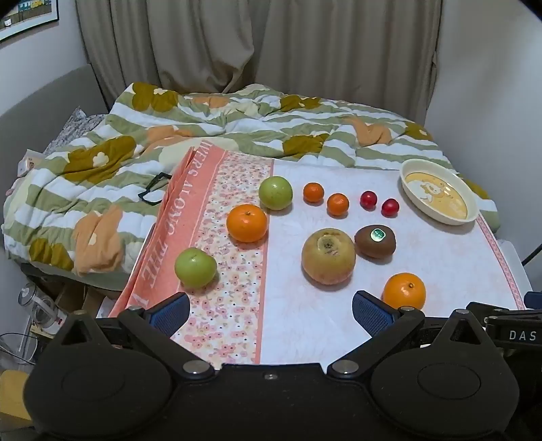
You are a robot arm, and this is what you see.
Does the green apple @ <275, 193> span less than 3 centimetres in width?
No.
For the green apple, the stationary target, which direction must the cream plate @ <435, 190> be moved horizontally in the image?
Left.
